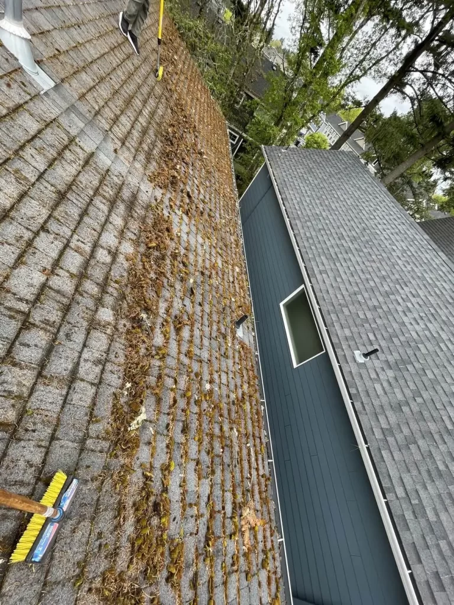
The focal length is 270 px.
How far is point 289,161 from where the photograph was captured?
1048cm

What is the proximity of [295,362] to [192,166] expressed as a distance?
4.94m

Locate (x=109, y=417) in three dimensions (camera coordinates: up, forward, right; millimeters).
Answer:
(-886, 2109, -909)

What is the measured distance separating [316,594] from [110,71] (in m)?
9.00

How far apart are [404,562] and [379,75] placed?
19.1 meters

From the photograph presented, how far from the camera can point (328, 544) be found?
15.8 feet

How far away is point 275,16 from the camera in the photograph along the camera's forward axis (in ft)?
50.1

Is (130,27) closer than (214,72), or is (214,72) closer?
(130,27)

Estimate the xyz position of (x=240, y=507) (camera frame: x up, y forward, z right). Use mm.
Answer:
(-2209, 2953, 143)

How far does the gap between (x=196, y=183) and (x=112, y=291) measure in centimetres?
351

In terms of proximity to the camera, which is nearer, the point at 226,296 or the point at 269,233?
the point at 226,296

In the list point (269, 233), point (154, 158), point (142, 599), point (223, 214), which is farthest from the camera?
point (269, 233)

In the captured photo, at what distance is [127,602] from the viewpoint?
1.79 meters

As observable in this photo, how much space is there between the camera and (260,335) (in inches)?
329

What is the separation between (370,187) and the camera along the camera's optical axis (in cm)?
1025

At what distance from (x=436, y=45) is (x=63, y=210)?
59.2 feet

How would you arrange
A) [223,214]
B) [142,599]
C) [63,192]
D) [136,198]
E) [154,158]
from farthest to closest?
[223,214] > [154,158] > [136,198] > [63,192] > [142,599]

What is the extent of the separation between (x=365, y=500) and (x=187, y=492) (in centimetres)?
365

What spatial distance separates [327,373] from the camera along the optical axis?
5801 millimetres

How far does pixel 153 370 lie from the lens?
2.66 m

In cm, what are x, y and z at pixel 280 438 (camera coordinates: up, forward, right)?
(-322, 650, 127)

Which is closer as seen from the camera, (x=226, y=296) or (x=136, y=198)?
(x=136, y=198)

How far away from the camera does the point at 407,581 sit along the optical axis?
3.56 m
